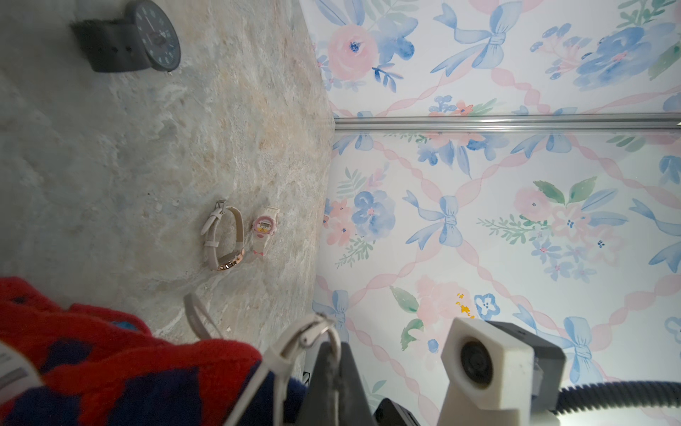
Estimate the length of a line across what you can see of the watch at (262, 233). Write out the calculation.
True span: about 6.8 cm
Opposite edges: (259, 254), (268, 206)
Span in pixels = sqrt((268 - 259)^2 + (254 - 206)^2) = 49 px
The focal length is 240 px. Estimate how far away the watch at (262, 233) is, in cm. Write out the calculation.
Depth = focal length * true span / span in pixels = 240 * 6.8 / 49 = 33.3 cm
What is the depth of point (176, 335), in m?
0.220
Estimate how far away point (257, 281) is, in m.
0.359
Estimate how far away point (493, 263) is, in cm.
62.9
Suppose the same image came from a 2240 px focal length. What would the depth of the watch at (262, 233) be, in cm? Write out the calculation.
Depth = focal length * true span / span in pixels = 2240 * 6.8 / 49 = 310.9 cm
